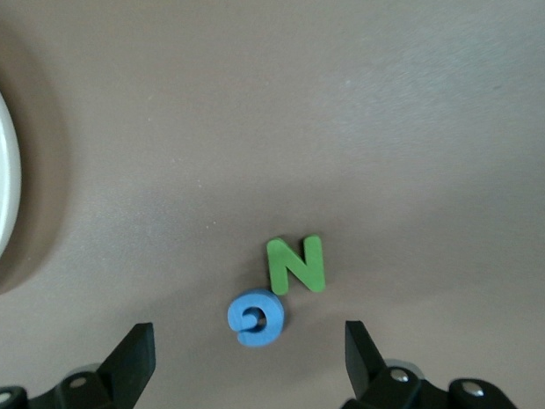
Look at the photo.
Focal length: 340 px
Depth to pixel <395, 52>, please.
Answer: Approximately 0.18m
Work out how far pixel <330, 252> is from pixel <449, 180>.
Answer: Approximately 0.07m
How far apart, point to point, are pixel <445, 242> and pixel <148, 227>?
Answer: Approximately 0.17m
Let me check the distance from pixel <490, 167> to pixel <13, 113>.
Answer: Approximately 0.27m
